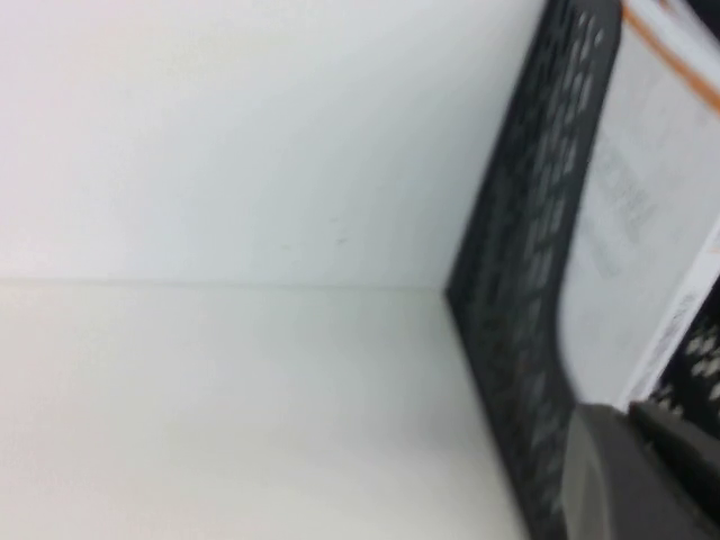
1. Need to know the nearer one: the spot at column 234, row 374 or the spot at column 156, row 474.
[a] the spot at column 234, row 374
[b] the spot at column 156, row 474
[b]
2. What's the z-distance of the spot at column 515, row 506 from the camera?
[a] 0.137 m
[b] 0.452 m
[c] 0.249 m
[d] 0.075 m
[b]
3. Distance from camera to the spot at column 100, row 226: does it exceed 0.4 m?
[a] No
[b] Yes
[b]
